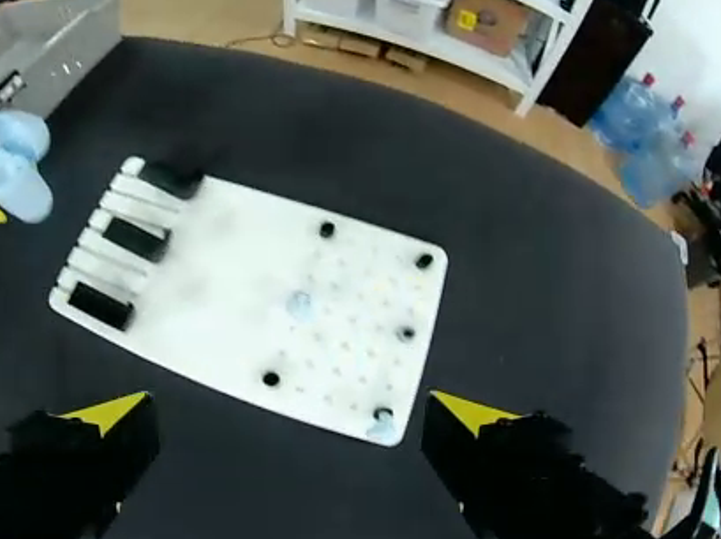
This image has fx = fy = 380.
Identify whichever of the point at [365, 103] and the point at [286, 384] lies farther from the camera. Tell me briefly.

Looks like the point at [365, 103].

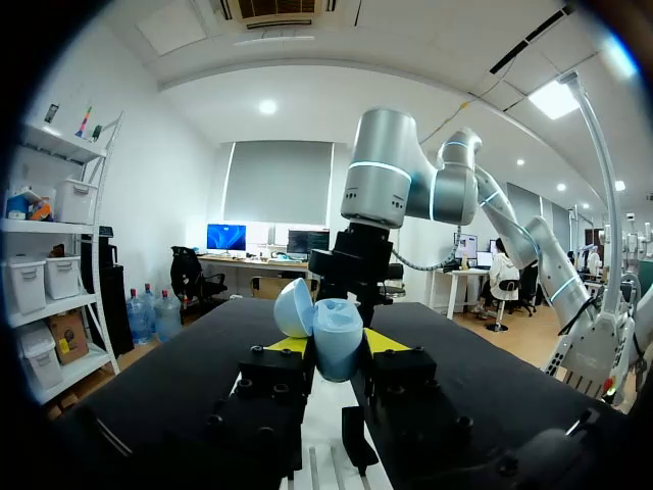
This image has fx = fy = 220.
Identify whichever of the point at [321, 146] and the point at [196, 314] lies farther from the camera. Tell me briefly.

Looks like the point at [321, 146].

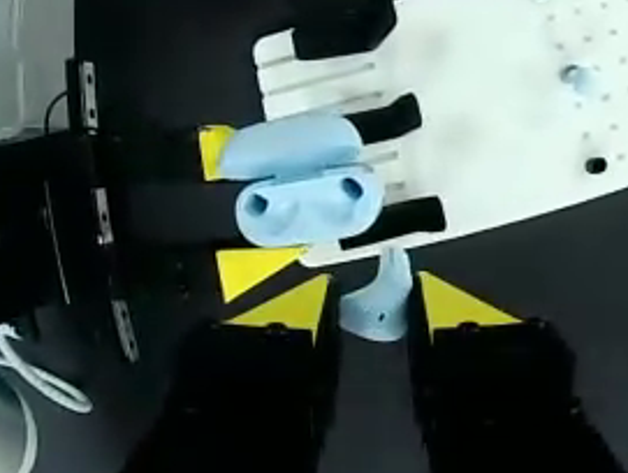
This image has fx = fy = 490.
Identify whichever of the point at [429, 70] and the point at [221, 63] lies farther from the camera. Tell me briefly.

Looks like the point at [221, 63].

